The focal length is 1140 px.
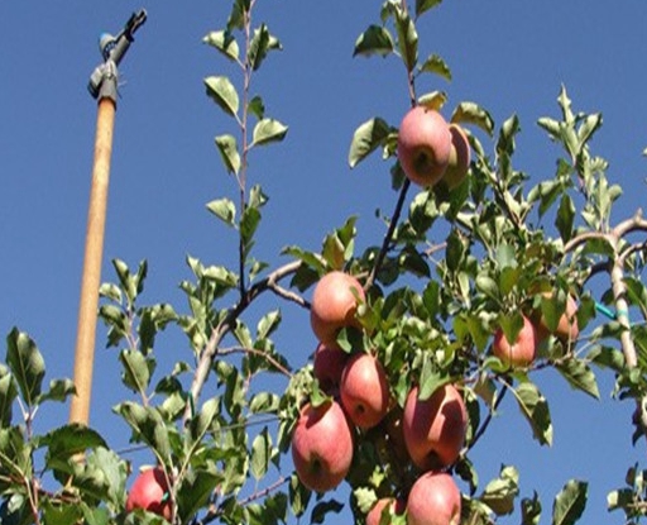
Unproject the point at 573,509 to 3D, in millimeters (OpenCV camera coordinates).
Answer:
(631, 623, 2871)

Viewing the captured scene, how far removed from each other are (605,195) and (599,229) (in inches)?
4.2

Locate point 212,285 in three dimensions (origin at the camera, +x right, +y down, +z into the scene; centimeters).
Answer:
(-31, 6, 323)

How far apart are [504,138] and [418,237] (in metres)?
0.52

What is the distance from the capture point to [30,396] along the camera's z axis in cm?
244

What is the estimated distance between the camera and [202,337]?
3.12m

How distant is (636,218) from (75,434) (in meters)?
1.85

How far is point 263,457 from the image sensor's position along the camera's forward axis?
298 cm

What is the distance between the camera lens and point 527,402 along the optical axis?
2.82 metres

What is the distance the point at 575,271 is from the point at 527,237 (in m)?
0.17

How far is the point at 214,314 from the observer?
10.6 feet

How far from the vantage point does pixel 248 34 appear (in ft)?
9.81

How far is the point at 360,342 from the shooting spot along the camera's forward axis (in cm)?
296

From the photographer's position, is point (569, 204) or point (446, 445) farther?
point (569, 204)

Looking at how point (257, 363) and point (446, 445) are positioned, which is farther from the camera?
point (257, 363)

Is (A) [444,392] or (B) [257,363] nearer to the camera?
(A) [444,392]

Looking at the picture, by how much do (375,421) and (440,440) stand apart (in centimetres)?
20

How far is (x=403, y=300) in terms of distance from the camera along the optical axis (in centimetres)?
298

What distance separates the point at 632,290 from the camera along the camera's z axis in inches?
119

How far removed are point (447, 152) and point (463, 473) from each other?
2.73 ft

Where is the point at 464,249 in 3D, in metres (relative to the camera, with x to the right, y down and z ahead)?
(0.40, -0.04, 3.21)
